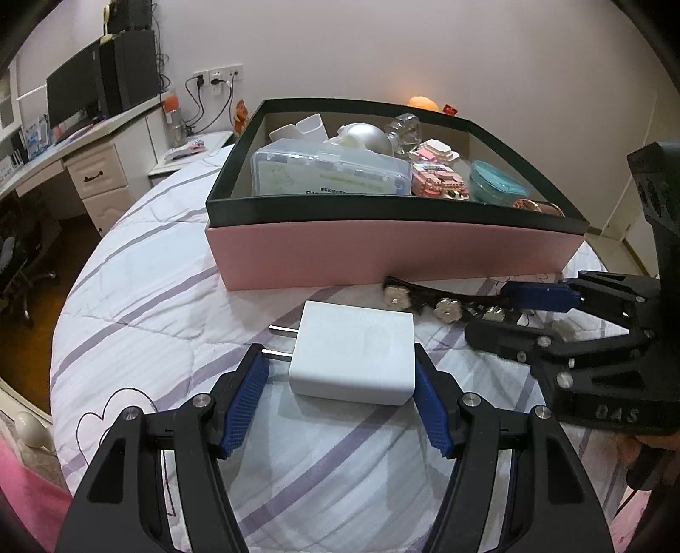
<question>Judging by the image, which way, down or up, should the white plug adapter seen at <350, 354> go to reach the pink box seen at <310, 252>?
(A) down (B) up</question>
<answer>B</answer>
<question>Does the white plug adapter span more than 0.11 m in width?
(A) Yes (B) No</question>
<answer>B</answer>
